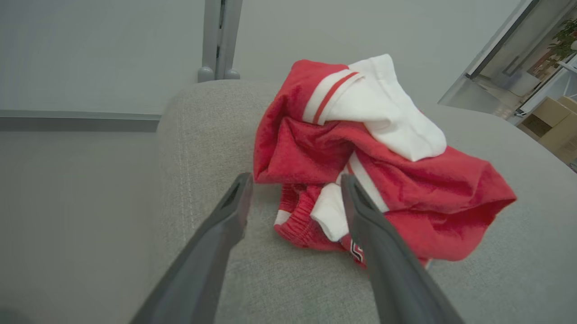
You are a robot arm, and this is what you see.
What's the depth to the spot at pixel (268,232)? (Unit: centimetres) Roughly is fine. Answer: Depth: 19 cm.
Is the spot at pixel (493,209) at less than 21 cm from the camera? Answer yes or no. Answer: Yes.
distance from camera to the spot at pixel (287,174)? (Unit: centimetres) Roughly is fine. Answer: Around 16 cm.
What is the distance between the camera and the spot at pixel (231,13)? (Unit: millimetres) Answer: 508 mm.
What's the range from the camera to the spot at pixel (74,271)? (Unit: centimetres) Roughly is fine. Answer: The spot at pixel (74,271) sits about 39 cm away.
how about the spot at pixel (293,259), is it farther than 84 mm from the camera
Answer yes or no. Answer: Yes.
